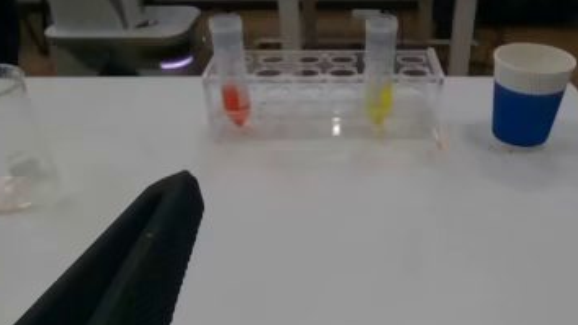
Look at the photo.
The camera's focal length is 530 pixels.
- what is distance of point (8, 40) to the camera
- About 1952 mm.
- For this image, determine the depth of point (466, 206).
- I'd say 455 mm.
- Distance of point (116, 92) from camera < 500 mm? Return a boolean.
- false
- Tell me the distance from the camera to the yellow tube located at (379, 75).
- Approximately 527 mm.
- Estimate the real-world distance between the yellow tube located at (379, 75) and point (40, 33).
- roughly 3183 mm
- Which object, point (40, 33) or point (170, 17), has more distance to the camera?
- Point (40, 33), by depth.
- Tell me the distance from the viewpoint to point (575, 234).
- Maybe 409 mm.
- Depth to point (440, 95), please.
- Estimated at 523 mm.
